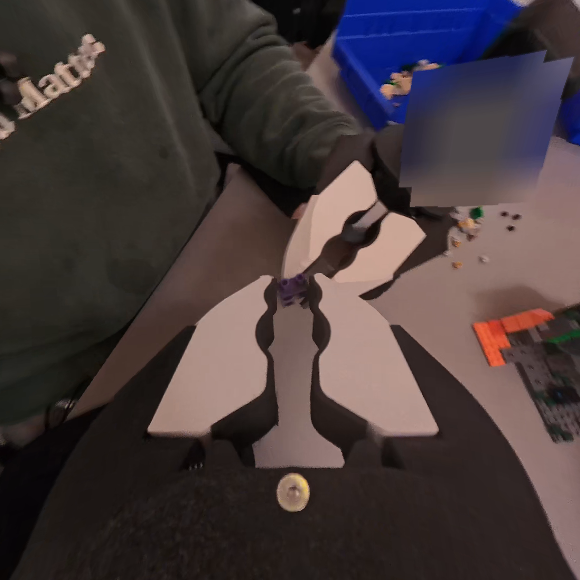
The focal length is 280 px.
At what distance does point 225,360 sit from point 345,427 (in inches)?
1.48

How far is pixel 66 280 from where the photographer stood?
216mm

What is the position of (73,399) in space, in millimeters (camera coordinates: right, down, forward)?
(-241, 122, 310)

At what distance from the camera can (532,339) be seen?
298mm

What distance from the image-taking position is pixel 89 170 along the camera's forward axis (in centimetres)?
21.0

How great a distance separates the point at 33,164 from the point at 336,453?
0.31 metres

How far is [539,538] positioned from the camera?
0.05 metres

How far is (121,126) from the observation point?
8.75 inches

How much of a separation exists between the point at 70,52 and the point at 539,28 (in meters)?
0.26

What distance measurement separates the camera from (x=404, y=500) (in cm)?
4.7

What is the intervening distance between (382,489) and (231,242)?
31.4 centimetres

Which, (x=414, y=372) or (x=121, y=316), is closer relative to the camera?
(x=414, y=372)

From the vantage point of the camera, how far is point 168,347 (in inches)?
3.39

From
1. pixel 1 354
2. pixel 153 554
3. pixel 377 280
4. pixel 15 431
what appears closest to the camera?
pixel 153 554

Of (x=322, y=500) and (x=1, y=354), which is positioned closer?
(x=322, y=500)

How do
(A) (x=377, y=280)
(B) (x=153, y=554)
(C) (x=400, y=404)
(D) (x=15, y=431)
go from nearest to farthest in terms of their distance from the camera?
(B) (x=153, y=554), (C) (x=400, y=404), (A) (x=377, y=280), (D) (x=15, y=431)

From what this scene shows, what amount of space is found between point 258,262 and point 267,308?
23.0 centimetres

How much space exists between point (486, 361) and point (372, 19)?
1.770 feet

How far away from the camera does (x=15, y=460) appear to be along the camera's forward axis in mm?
211

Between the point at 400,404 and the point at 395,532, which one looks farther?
the point at 400,404

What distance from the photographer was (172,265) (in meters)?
0.32

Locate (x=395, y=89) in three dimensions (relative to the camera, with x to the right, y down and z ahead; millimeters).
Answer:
(186, -349, 492)

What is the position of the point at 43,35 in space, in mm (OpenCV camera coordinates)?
(-145, -150, 170)
